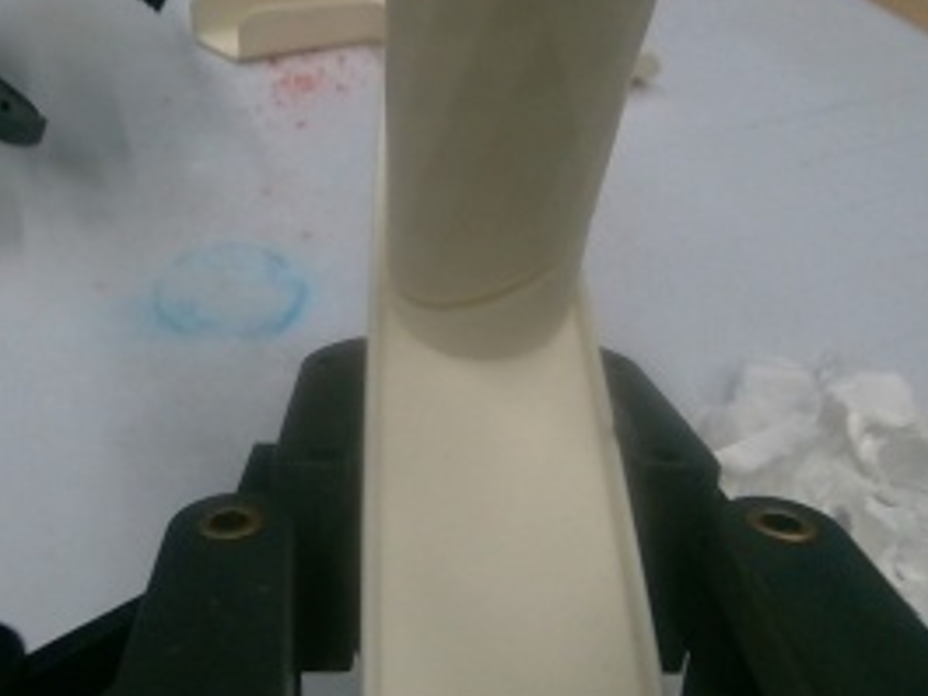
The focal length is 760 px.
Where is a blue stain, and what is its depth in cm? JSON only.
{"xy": [229, 288], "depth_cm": 24.7}
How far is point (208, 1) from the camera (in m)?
0.332
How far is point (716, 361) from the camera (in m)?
0.239
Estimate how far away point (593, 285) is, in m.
0.258
